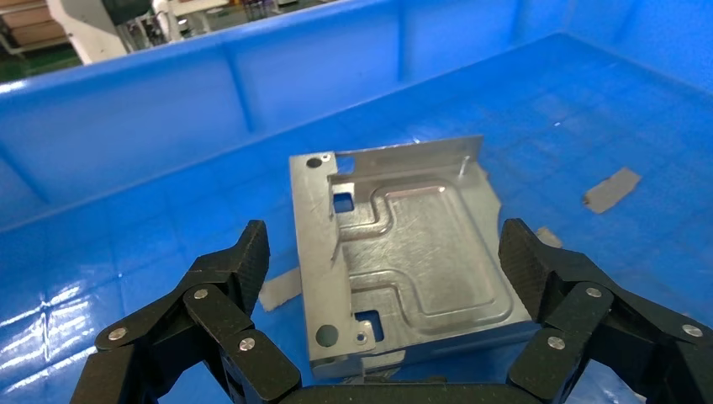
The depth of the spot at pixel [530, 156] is 37.1cm.
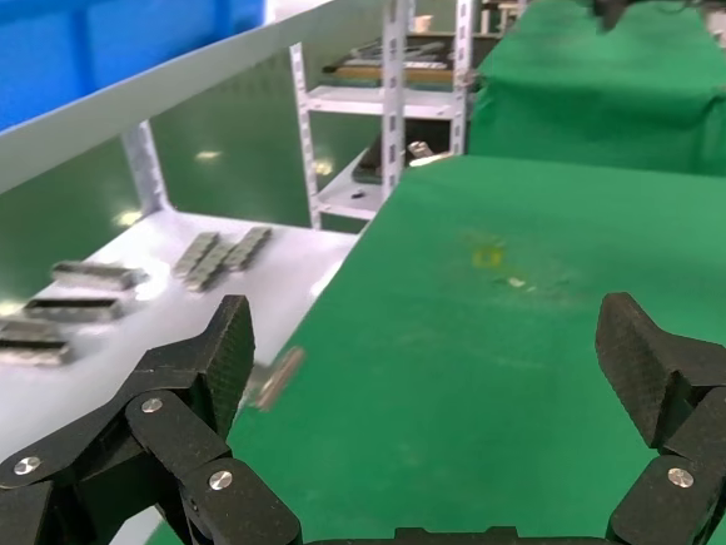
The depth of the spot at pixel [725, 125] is 116.2cm.
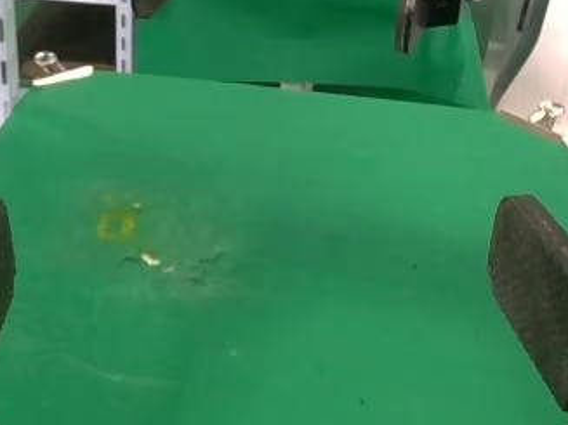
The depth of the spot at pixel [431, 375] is 56.4cm.
